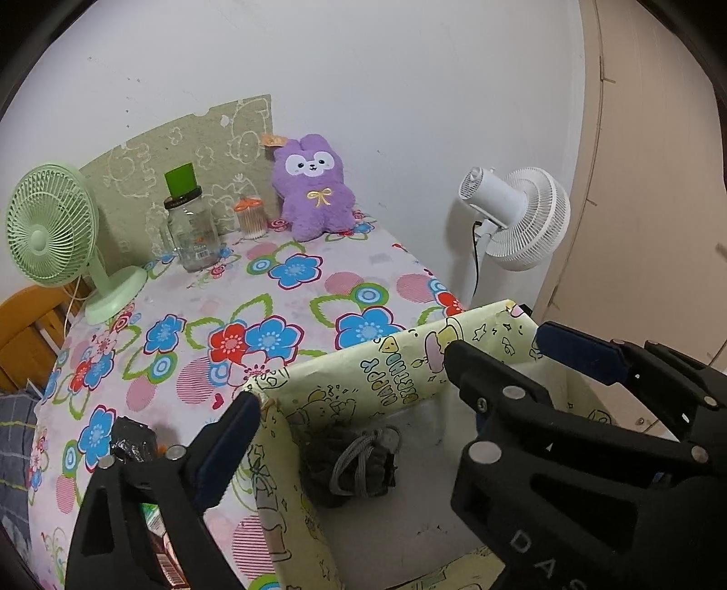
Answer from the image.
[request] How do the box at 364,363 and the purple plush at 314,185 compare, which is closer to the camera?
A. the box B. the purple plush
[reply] A.
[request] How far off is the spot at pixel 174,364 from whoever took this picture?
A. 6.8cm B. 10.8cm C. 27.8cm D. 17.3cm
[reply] C.
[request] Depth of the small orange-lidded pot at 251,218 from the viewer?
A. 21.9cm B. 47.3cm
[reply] B.
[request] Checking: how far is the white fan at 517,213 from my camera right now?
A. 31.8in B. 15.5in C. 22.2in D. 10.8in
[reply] C.
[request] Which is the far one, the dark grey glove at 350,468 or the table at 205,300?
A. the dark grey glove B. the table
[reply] B.
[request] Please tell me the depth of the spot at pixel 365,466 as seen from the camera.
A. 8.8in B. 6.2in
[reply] B.
